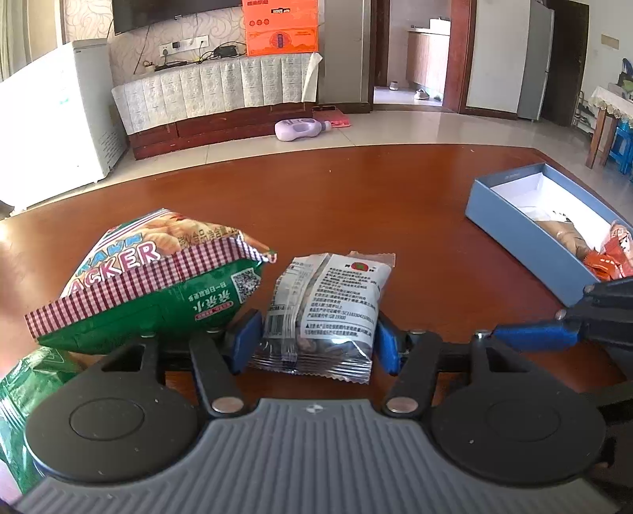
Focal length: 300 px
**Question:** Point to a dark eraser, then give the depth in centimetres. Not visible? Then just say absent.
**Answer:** absent

**Question:** Estimate depth: the blue box. Not visible? Then just say absent.
**Answer:** 20.3 centimetres

**Question:** Measure the straight-line distance from point (389, 110) to point (423, 394).
**Answer:** 255.0 centimetres

**Question:** Find a silver snack packet. Give the pixel, then the depth in centimetres. Not visible? Then just say absent.
**Answer:** (325, 312), 13.5 centimetres

**Question:** Let me know the depth of the brown table located at (356, 197). Not visible? Then just say absent.
**Answer:** 29.4 centimetres

